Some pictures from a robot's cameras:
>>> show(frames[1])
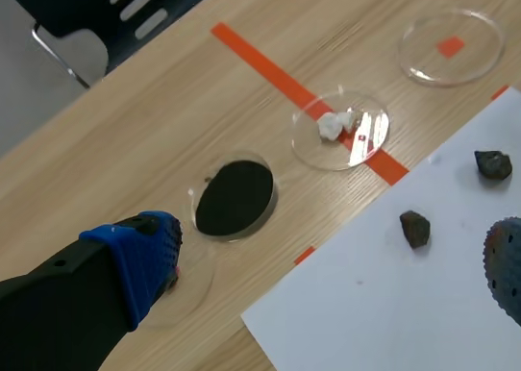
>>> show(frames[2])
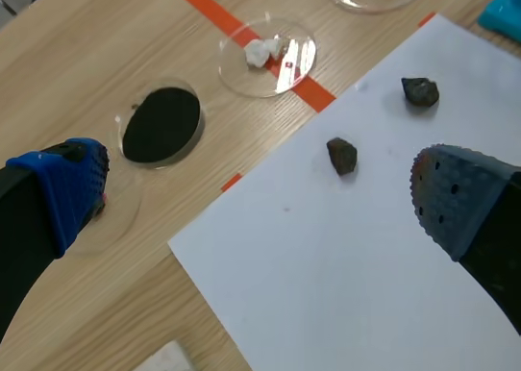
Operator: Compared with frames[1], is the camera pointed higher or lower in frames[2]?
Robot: lower
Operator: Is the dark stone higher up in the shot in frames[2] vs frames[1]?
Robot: yes
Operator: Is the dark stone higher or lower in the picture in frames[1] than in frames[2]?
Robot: lower
